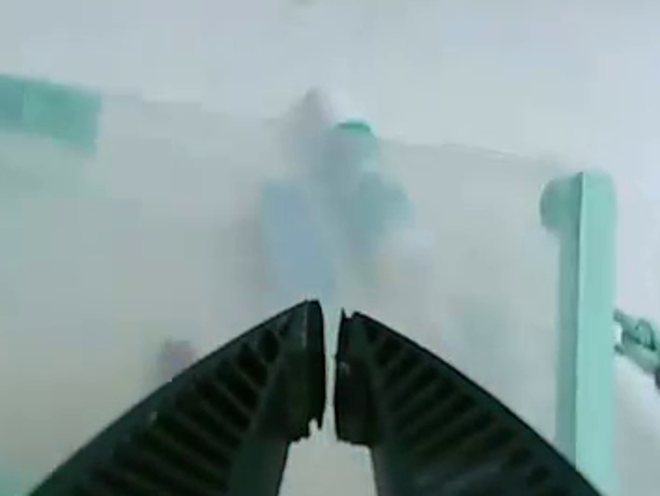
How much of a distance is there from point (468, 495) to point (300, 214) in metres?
0.204

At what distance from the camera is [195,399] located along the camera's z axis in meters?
0.111

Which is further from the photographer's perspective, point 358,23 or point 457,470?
point 358,23

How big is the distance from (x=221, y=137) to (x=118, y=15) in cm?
8.1

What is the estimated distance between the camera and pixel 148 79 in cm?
32.2

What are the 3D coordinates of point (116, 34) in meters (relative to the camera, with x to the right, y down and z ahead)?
(-0.085, -0.085, 0.337)

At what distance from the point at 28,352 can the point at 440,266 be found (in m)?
0.131

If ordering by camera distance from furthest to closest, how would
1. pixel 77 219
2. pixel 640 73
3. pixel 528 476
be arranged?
1. pixel 640 73
2. pixel 77 219
3. pixel 528 476

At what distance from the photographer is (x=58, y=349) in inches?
9.51

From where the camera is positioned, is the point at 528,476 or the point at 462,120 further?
the point at 462,120

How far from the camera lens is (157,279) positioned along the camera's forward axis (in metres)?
0.262

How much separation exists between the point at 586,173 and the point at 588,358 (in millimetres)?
85

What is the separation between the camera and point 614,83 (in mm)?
376

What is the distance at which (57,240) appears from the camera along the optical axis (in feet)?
0.871

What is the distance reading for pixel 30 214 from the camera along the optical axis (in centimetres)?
27.0

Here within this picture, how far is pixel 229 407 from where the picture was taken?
0.364 feet

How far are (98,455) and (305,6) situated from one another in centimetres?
30.3

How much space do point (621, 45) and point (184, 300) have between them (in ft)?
0.841

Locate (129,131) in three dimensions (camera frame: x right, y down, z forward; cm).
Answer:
(-7.1, -4.1, 30.2)

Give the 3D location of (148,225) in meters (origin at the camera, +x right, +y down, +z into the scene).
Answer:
(-0.059, -0.007, 0.276)

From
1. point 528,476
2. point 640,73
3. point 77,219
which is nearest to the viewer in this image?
point 528,476

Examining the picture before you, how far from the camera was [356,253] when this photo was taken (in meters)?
0.283

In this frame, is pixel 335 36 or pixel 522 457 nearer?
pixel 522 457
